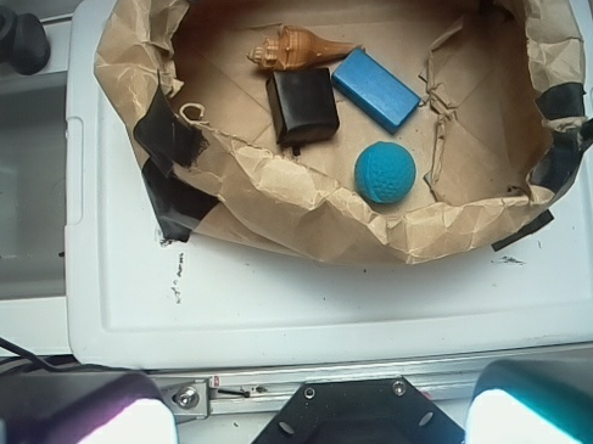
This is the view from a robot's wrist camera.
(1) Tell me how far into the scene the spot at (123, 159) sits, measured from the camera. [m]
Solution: 0.302 metres, roughly.
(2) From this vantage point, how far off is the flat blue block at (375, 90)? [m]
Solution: Roughly 0.294 metres.
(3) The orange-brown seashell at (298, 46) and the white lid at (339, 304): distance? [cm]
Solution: Best guess: 18.3 centimetres.
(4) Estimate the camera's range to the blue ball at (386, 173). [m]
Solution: The depth is 0.268 metres.
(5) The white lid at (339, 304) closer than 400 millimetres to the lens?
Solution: yes
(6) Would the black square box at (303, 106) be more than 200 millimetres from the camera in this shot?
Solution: yes
